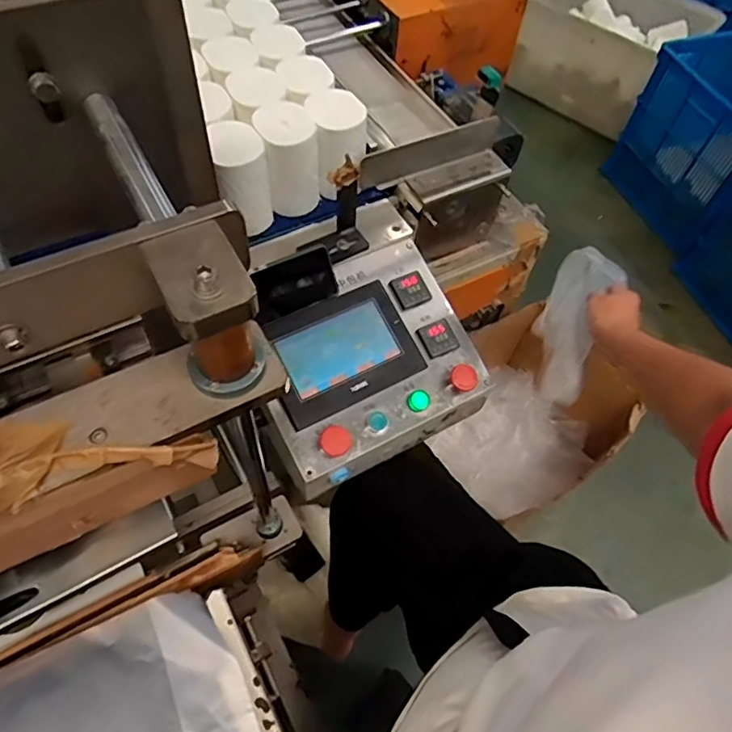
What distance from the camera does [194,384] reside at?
0.391 metres

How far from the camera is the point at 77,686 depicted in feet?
1.786

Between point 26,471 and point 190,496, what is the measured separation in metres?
0.792

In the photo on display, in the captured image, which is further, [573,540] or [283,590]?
[573,540]

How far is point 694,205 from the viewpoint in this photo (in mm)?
2029

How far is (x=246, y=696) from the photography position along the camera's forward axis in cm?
54.2

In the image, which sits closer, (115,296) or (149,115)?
(115,296)

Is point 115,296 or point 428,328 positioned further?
point 428,328

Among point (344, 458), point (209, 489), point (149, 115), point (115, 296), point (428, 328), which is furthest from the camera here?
point (209, 489)

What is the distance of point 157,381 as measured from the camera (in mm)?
392

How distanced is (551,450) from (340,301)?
83.4cm

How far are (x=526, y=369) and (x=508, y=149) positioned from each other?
645 millimetres

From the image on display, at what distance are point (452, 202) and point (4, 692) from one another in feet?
2.766

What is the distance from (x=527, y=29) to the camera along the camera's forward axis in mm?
2258

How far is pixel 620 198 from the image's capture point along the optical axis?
7.392ft

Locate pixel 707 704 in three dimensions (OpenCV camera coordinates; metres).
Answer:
(0.128, 0.127, 0.211)

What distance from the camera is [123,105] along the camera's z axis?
48.4 centimetres

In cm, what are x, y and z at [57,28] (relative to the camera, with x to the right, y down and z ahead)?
(-22.6, -24.7, 41.2)

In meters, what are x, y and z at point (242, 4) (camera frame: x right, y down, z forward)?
(-0.204, -0.599, 0.933)

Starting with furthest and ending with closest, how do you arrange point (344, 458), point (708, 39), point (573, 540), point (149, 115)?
1. point (708, 39)
2. point (573, 540)
3. point (344, 458)
4. point (149, 115)

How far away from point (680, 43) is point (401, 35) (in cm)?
153.5

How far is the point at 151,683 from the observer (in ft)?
1.788

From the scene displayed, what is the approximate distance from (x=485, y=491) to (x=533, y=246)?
0.615 metres
